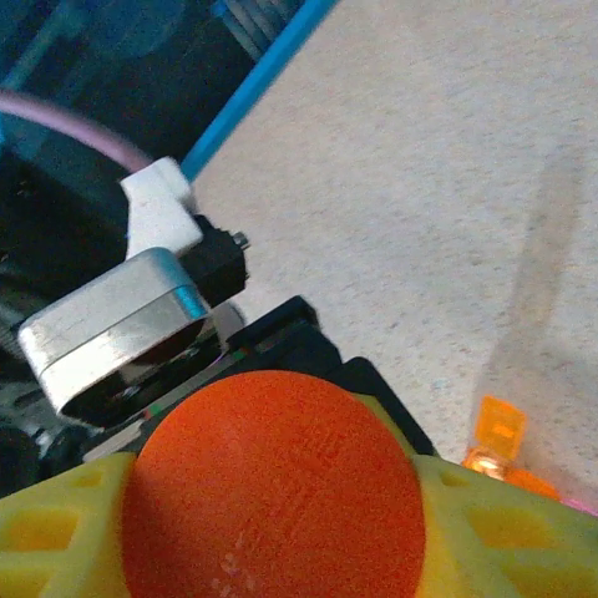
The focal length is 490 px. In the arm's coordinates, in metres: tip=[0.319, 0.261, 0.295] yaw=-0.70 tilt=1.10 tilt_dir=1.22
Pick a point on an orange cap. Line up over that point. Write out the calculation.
Orange cap: pixel (272, 488)
Spot straight below the gripper: (274, 485)
Gap right in the image ≈ 0.010 m
Gap up in the image ≈ -0.004 m
Image right, in the arm's axes = (cos(yaw), sin(yaw)) = (cos(-0.70), sin(-0.70)) = (0.765, -0.644)
Image up, in the arm's axes = (-sin(yaw), cos(yaw)) = (0.644, 0.765)
Move = gap right × image right + gap up × image up = 0.010 × (0.765, -0.644) + (-0.004) × (0.644, 0.765) = (0.005, -0.010) m
New position = tip + move = (0.319, 0.261) + (0.005, -0.010) = (0.324, 0.251) m
Length of the move = √(0.005² + (-0.010)²) = 0.011 m
Already lined up (within 0.02 m)? 0.011 < 0.02, so yes
